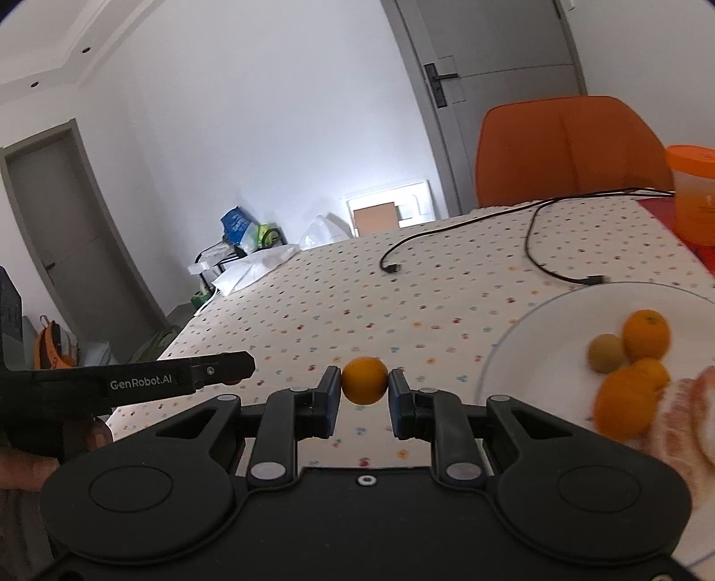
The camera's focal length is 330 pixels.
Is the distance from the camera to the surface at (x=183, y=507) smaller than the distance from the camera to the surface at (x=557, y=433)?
yes

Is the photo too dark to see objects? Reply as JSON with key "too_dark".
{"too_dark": false}

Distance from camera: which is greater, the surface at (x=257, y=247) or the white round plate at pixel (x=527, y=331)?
the surface at (x=257, y=247)

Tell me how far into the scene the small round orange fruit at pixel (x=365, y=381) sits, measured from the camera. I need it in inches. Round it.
5 in

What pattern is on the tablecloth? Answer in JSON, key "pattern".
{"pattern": "small flowers"}

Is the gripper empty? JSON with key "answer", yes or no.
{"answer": "no"}

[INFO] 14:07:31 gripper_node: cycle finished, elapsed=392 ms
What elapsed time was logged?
392 ms

